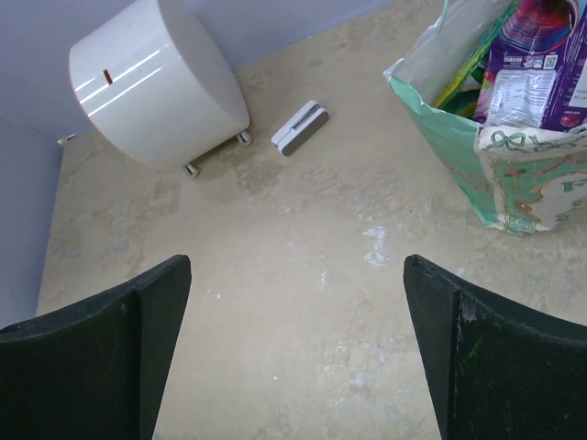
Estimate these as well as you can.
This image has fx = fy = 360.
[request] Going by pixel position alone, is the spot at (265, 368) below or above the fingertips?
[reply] Below
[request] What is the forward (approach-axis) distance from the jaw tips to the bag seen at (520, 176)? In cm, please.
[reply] 15 cm
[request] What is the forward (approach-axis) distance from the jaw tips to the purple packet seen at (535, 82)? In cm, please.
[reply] 24 cm
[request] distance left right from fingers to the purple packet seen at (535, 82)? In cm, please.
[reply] Right 23 cm
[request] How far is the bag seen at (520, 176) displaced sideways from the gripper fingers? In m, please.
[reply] Right 0.19 m
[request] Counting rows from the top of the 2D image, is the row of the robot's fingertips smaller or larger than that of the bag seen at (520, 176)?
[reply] Larger
